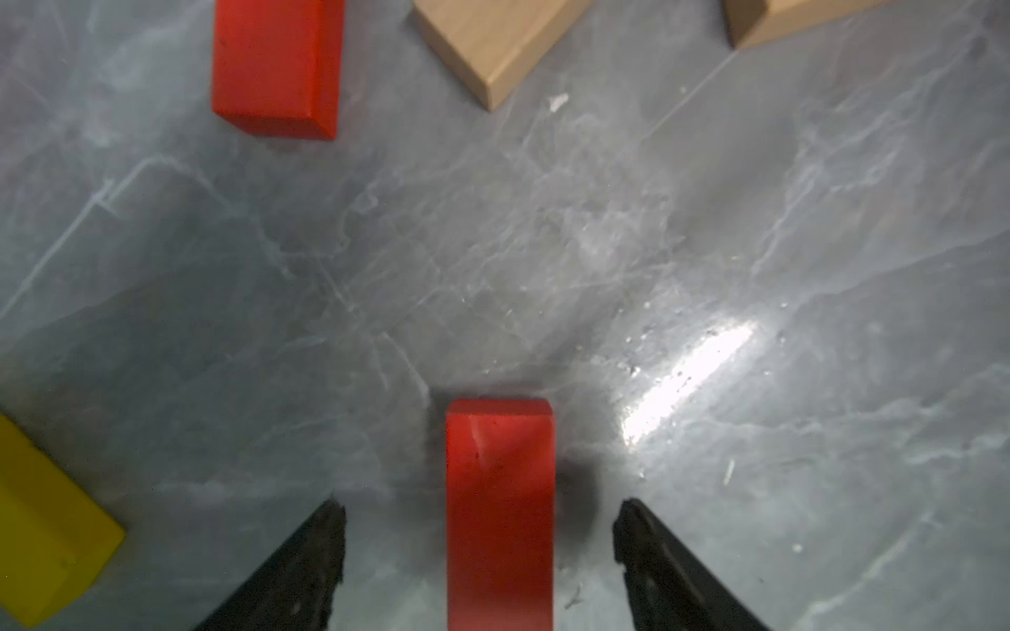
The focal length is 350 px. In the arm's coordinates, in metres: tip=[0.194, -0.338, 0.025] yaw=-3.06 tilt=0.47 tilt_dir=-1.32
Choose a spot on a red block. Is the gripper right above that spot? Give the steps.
Red block: pixel (500, 508)
Spot straight below the gripper: (489, 516)
Error right in the picture ≈ 0.002 m
Error up in the picture ≈ 0.004 m
Picture right, in the arm's axes = (cos(yaw), sin(yaw)) = (cos(-3.06), sin(-3.06)) = (-0.997, -0.082)
Picture up, in the arm's axes = (-sin(yaw), cos(yaw)) = (0.082, -0.997)
Move = error right × picture right + error up × picture up = 0.002 × (-0.997, -0.082) + 0.004 × (0.082, -0.997) = (-0.002, -0.004) m
New position = tip + move = (0.194, -0.338) + (-0.002, -0.004) = (0.192, -0.342) m
Length of the move = √((-0.002)² + (-0.004)²) = 0.004 m
Lined up (within 0.02 m)? 0.004 < 0.02, so yes
